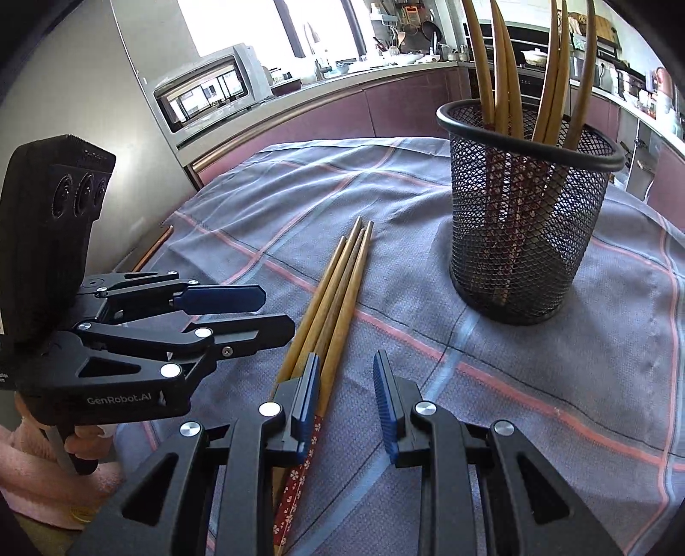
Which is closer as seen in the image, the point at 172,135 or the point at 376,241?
the point at 376,241

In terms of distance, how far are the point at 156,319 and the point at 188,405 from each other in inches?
6.91

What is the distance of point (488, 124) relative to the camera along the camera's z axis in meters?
0.10

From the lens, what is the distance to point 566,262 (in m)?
0.09

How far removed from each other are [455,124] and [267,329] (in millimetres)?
122

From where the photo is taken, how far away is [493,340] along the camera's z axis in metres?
0.12

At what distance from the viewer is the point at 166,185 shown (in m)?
0.39

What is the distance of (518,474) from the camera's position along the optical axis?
0.148 feet

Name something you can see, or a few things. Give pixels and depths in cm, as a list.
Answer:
- microwave [206, 90]: 53.6 cm

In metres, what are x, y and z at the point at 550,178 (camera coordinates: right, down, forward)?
(0.068, -0.039, 0.061)

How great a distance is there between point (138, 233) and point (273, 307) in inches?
16.55

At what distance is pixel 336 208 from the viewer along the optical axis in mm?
230

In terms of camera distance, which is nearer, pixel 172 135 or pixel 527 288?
pixel 527 288

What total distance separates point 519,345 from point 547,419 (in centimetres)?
4.2

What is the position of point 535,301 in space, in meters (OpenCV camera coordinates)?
(0.096, 0.003, 0.107)

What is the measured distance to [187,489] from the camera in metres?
0.04

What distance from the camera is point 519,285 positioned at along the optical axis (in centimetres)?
10.5

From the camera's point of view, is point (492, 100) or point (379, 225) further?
point (379, 225)
